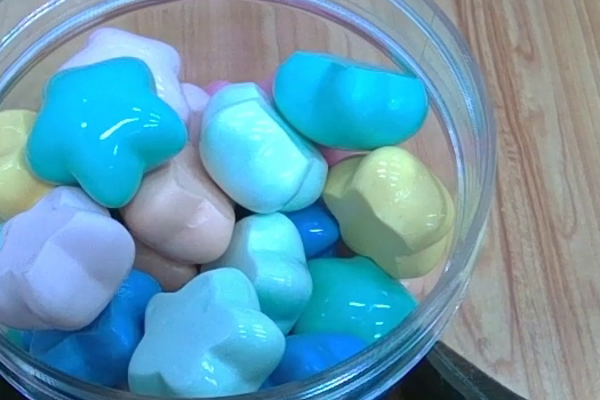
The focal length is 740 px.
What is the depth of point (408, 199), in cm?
11.8
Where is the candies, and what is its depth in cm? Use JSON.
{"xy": [205, 213], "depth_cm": 11.7}
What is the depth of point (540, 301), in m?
0.159
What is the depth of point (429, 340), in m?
0.118
